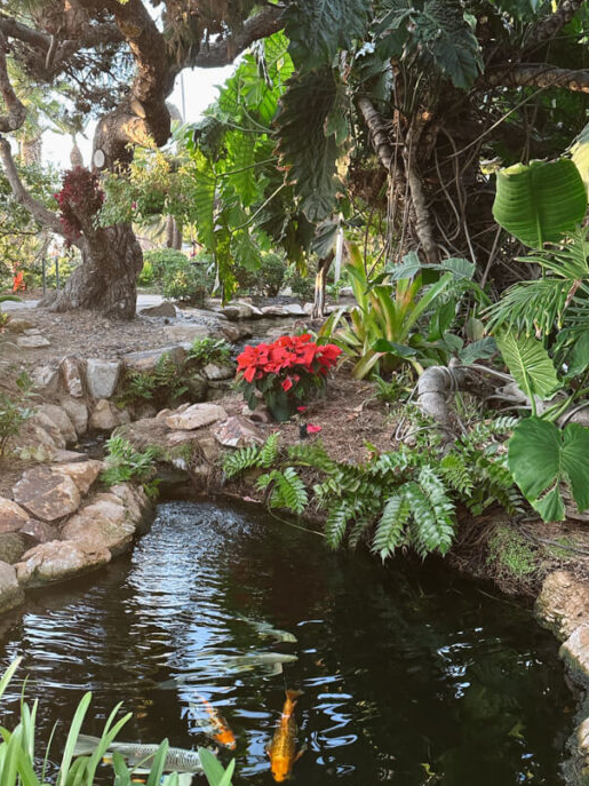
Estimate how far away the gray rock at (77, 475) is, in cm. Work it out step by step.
Opposite edges: (51, 467), (102, 467)
Real span ≈ 30.2 cm
Span in pixels = 102 - 51 = 51 px
Focal length ≈ 710 px
Distance from the camera = focal length × real span / span in pixels = 710 × 30.2 / 51 = 420.4 cm
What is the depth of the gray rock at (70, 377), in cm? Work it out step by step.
Opposite edges: (69, 356), (74, 398)
Real span ≈ 33.5 cm
Span in pixels = √((74 - 69)² + (398 - 356)²) = 42 px
Distance from the camera = focal length × real span / span in pixels = 710 × 33.5 / 42 = 566.3 cm
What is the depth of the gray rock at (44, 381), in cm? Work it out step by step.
Opposite edges: (47, 364), (47, 398)
Real span ≈ 27.0 cm
Span in pixels = 398 - 364 = 34 px
Distance from the camera = focal length × real span / span in pixels = 710 × 27.0 / 34 = 563.8 cm
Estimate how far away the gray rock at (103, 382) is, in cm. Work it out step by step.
Opposite edges: (98, 358), (98, 400)
Real span ≈ 33.6 cm
Span in pixels = 400 - 358 = 42 px
Distance from the camera = focal length × real span / span in pixels = 710 × 33.6 / 42 = 568.0 cm
